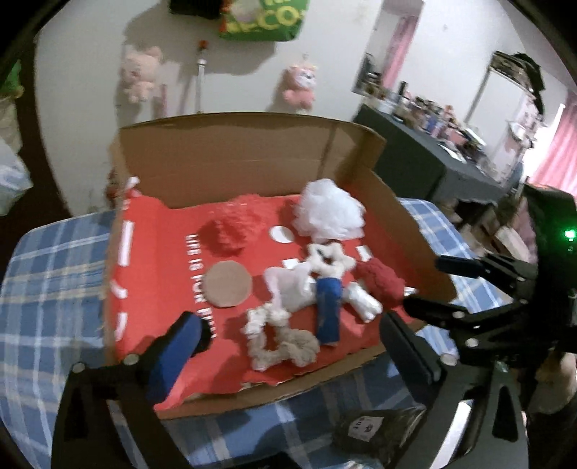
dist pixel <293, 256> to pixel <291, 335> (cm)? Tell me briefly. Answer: About 11.5 cm apart.
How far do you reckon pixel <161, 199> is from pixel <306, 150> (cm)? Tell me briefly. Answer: approx 21.7 cm
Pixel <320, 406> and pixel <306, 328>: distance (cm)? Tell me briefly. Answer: Somewhere around 8.4 cm.
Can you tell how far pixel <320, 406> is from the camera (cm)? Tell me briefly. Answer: Estimated at 17.3 cm.
